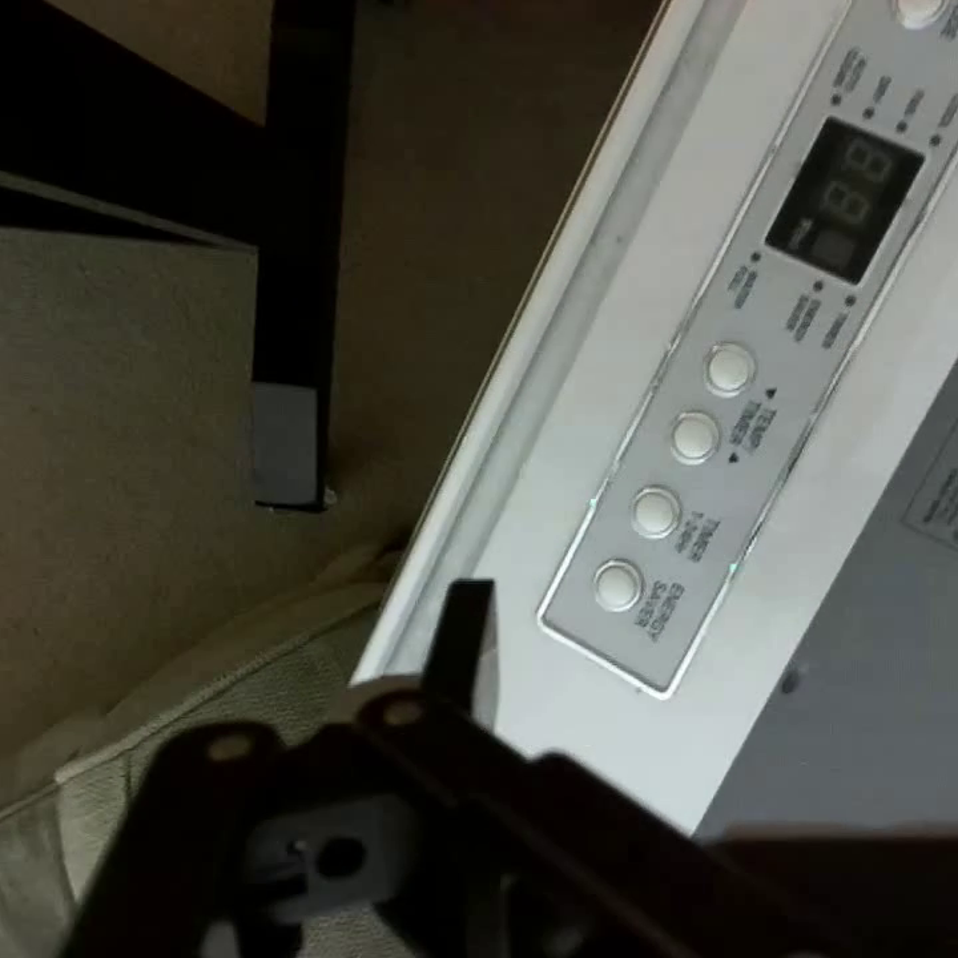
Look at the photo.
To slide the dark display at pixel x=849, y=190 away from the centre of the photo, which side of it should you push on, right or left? left
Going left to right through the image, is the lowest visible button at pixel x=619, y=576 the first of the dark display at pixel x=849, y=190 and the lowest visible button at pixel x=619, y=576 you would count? yes
